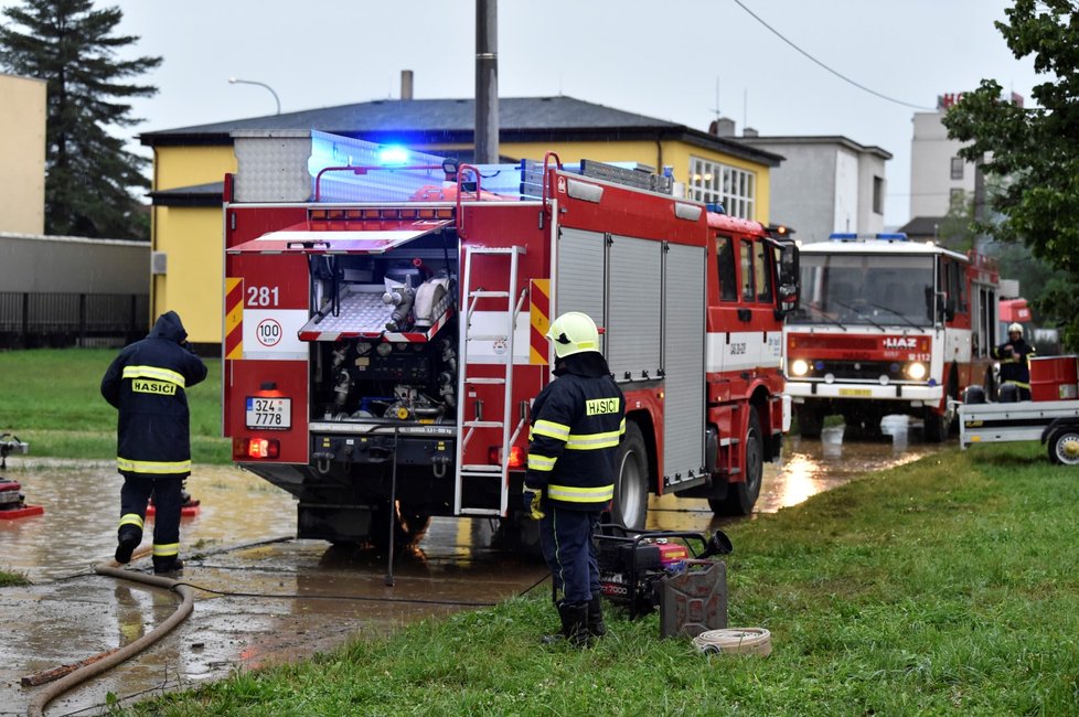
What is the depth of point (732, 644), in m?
7.60
